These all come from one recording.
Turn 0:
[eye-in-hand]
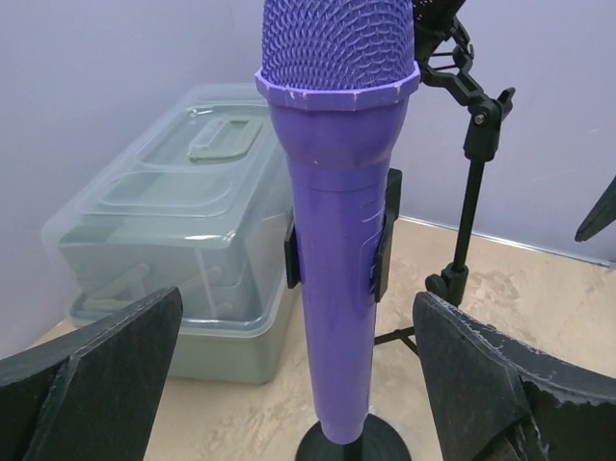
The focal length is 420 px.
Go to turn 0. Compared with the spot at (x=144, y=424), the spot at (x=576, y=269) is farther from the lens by 456 mm.
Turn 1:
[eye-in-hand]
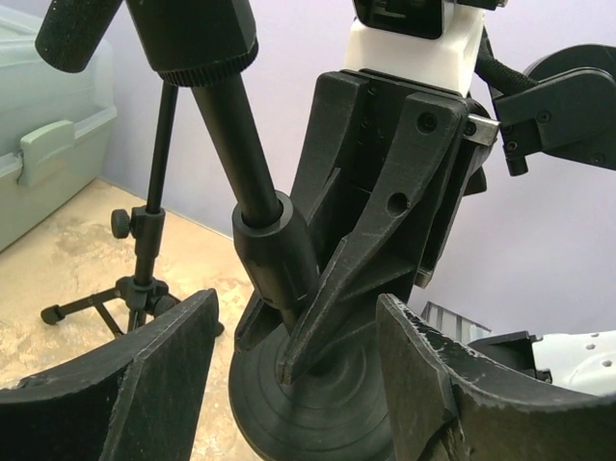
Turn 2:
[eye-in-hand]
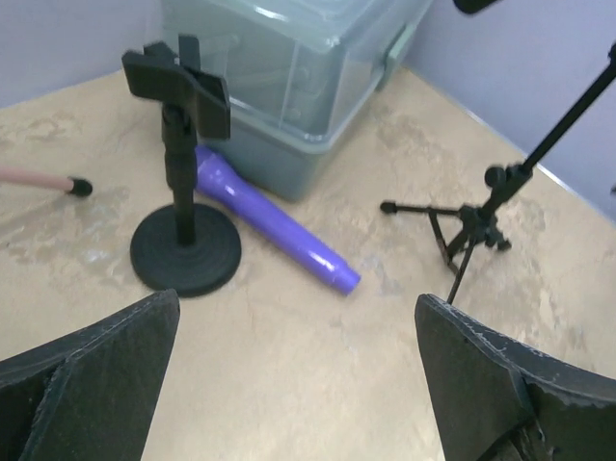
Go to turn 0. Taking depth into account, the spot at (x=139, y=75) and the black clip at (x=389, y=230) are 558 mm apart.
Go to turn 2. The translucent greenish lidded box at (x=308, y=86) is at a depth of 361 mm.
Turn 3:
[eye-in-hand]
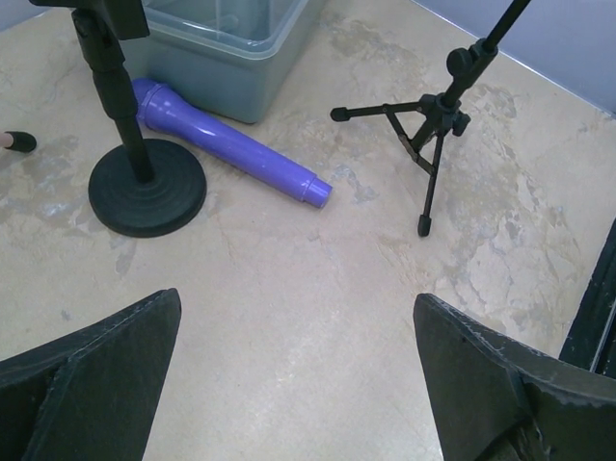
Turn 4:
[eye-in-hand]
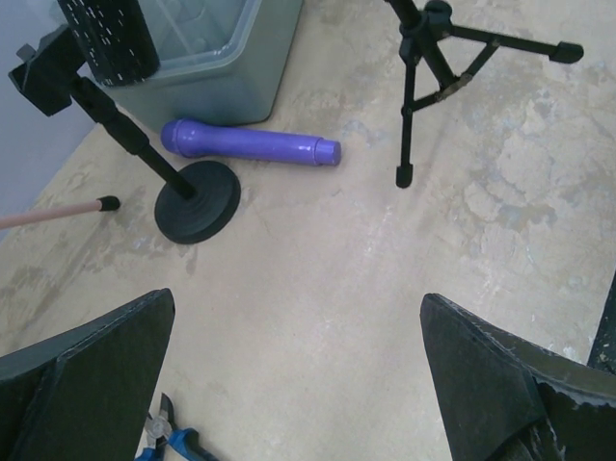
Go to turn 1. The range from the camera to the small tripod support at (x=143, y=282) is 338 mm.
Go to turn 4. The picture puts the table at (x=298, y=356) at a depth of 373 mm.
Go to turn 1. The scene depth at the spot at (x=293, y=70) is 575 mm.
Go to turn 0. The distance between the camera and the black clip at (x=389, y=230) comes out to 160 mm.
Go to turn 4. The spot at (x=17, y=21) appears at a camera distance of 547 mm.
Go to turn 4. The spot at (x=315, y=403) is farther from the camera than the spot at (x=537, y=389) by 277 mm.
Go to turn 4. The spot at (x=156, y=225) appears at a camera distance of 510 mm.
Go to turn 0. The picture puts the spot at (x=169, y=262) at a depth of 362 mm.
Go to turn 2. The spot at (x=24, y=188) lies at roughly 440 mm from the camera.
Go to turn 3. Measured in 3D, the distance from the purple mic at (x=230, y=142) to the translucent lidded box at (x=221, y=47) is 89 mm.
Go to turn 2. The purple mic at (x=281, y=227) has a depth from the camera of 436 mm.
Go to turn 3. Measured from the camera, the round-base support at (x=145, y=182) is 396 mm away.
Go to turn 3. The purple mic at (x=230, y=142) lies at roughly 418 mm from the camera.
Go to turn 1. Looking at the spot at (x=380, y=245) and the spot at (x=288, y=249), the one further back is the spot at (x=380, y=245).
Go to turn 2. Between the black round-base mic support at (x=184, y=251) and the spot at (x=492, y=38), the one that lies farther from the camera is the spot at (x=492, y=38).
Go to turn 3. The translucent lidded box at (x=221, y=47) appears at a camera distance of 369 mm.
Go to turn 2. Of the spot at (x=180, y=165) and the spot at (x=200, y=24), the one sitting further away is the spot at (x=200, y=24).
